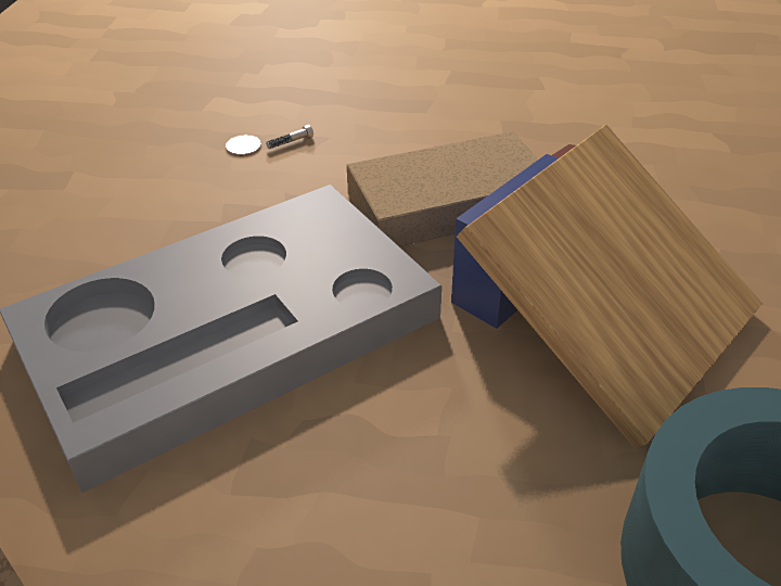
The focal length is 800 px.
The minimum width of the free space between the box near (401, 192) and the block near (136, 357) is 0.4 centimeters.
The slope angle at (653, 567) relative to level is 90°.
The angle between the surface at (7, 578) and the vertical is 0°.
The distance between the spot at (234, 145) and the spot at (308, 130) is 5.2 centimeters.
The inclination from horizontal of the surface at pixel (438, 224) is 90°.
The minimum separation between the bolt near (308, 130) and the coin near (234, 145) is 0.5 centimeters.
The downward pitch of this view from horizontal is 42°.
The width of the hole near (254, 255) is 3.5 centimeters.
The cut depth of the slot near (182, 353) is 0.8 centimeters.
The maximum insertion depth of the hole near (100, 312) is 1.0 centimeters.
